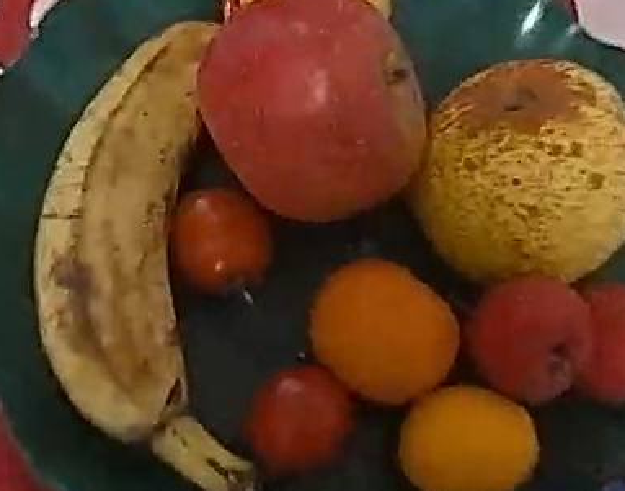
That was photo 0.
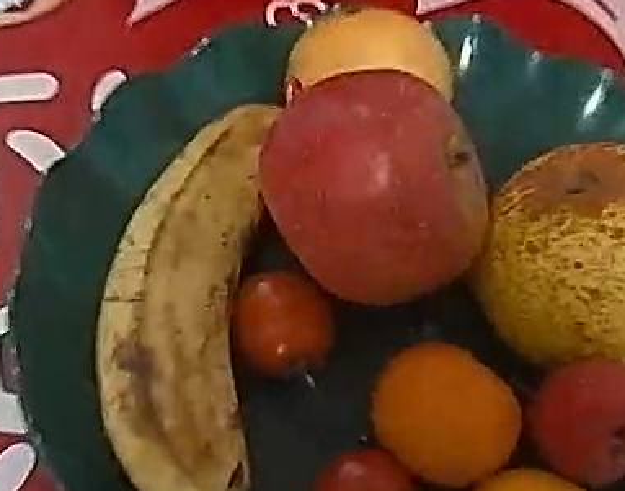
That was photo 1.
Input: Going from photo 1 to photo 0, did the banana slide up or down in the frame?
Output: Up
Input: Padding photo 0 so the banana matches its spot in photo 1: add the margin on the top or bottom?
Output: Top
